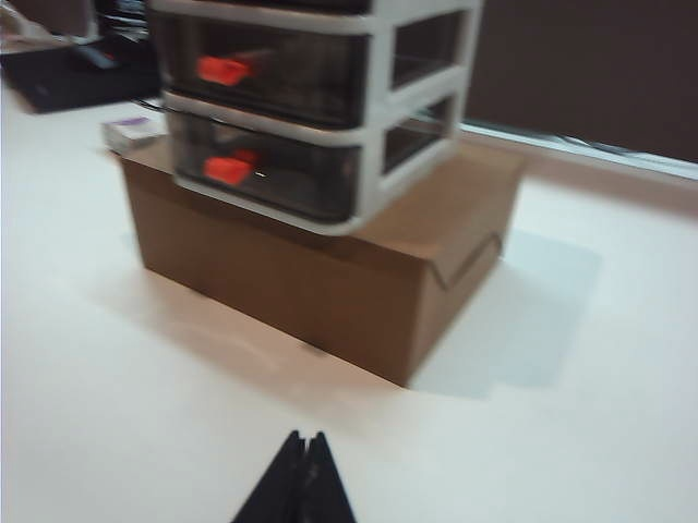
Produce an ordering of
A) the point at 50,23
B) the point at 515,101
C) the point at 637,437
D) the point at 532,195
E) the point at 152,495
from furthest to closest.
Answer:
1. the point at 50,23
2. the point at 515,101
3. the point at 532,195
4. the point at 637,437
5. the point at 152,495

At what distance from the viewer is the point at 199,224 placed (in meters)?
0.32

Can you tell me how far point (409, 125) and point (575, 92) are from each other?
1.189 ft

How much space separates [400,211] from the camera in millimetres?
286

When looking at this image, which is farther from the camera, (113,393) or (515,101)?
(515,101)

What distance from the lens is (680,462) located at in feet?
0.85

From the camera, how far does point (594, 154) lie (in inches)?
24.49

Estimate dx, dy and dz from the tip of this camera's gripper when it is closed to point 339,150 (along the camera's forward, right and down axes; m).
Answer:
(0.147, 0.001, -0.091)

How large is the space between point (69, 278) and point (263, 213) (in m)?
0.20

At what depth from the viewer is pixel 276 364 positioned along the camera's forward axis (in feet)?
1.00

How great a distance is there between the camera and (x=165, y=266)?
0.37 m

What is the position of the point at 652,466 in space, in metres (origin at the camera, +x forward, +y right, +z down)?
(0.257, 0.154, 0.107)

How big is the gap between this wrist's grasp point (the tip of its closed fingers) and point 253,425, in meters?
0.19

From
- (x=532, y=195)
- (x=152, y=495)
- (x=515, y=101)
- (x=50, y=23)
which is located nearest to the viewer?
(x=152, y=495)

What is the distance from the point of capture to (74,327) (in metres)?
0.33

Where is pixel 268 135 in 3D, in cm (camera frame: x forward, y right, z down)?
(24.8, -4.3, -6.2)

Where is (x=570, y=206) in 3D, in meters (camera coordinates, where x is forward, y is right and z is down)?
(0.508, 0.220, -0.055)

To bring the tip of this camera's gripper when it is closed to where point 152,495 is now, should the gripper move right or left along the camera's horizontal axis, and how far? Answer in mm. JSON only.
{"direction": "left", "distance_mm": 86}

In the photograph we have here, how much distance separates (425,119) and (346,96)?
121mm

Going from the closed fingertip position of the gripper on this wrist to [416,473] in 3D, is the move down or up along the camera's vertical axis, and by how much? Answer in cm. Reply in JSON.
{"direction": "down", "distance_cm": 6.9}

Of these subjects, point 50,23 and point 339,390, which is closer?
point 339,390

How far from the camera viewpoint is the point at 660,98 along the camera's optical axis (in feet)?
1.82

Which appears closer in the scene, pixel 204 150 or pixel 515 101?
pixel 204 150

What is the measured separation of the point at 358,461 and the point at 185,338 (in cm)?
14.3

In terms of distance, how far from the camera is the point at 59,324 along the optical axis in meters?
0.33

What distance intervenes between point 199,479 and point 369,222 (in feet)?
0.51

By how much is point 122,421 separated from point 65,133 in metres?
0.51
